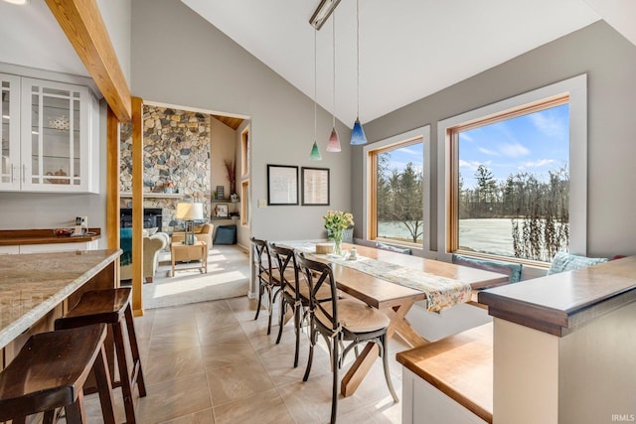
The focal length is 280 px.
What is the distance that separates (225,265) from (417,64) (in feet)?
15.1

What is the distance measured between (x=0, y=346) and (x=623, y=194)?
9.86 ft

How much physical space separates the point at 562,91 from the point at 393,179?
2026 mm

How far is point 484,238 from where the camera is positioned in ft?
9.09

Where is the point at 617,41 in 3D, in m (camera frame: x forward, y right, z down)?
(1.84, 1.98, -1.13)

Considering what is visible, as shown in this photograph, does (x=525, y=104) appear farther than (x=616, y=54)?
Yes

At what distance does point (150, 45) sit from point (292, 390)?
12.4 ft

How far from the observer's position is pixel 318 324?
177 cm

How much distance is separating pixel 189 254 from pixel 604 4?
5214mm

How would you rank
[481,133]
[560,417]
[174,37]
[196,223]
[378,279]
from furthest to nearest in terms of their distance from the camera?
1. [196,223]
2. [174,37]
3. [481,133]
4. [378,279]
5. [560,417]

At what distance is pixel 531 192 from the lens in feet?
7.86

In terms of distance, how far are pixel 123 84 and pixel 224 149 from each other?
614cm

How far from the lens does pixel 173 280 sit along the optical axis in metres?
4.36

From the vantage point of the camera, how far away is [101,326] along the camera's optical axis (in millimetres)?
1126

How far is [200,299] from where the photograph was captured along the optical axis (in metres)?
3.50

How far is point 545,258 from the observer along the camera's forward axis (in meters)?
2.30

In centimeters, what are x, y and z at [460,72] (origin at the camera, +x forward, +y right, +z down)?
(272, 140, -137)

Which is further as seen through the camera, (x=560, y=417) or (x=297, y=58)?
(x=297, y=58)

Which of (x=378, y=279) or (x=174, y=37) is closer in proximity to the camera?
(x=378, y=279)

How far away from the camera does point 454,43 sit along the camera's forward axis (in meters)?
2.47

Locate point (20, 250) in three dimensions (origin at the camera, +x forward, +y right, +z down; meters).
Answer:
(2.45, -2.63, 0.34)

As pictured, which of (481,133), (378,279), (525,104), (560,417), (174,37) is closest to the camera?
(560,417)

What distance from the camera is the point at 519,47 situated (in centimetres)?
227
